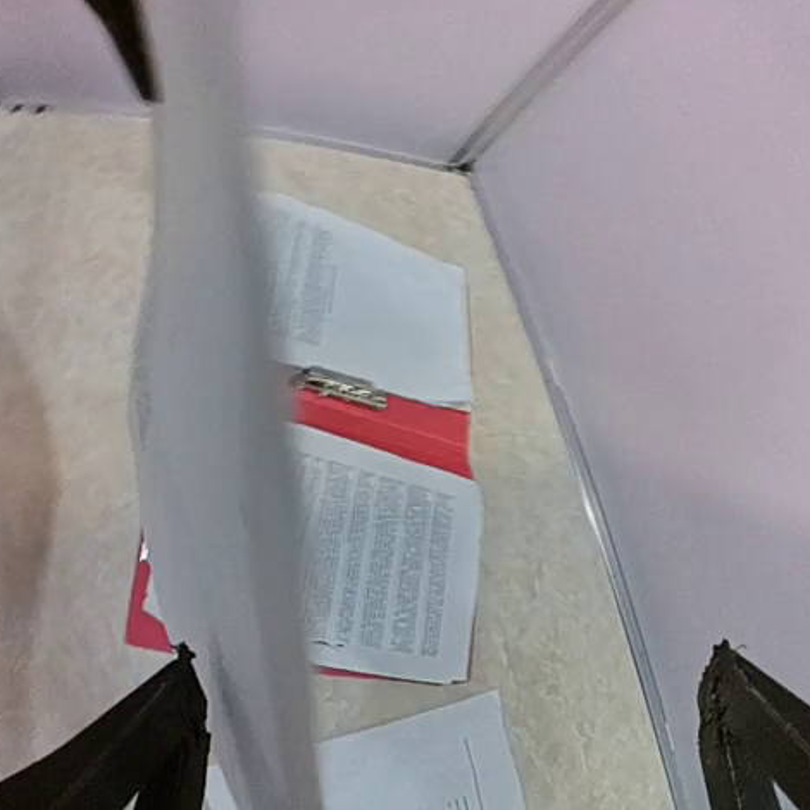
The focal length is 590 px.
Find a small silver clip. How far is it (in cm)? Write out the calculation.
Pixel: (317, 380)
Edge pixels: (296, 374), (386, 400)
Span in the image = √((386 − 296)² + (400 − 374)²) = 94 px
Real span ≈ 9.7 cm
Distance from the camera = focal length × real span ÷ span in the image = 590 × 9.7 ÷ 94 = 60.9 cm
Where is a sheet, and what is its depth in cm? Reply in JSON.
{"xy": [392, 524], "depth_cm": 53.7}
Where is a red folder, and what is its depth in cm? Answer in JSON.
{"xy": [429, 435], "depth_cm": 62.0}
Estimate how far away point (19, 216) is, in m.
0.451
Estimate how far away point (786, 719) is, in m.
0.065
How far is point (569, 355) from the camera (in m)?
0.779
